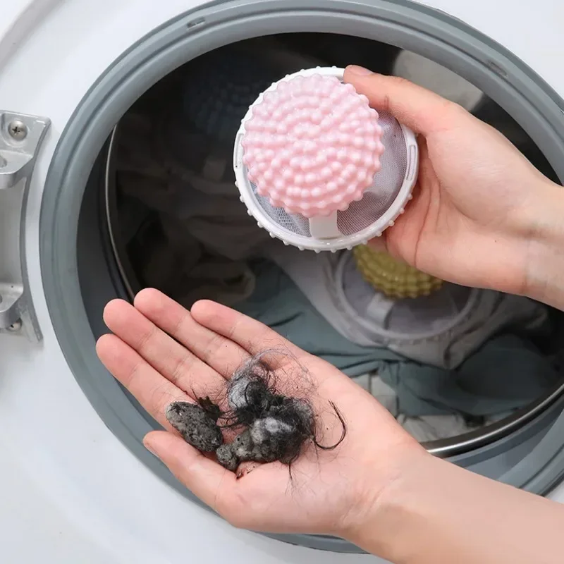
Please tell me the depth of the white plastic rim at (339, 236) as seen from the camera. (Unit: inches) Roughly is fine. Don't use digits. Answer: Nineteen inches.
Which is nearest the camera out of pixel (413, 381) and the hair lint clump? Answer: The hair lint clump.
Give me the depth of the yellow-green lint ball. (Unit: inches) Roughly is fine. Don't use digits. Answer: Twenty-four inches.
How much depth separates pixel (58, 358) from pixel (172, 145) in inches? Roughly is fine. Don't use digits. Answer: Five inches.
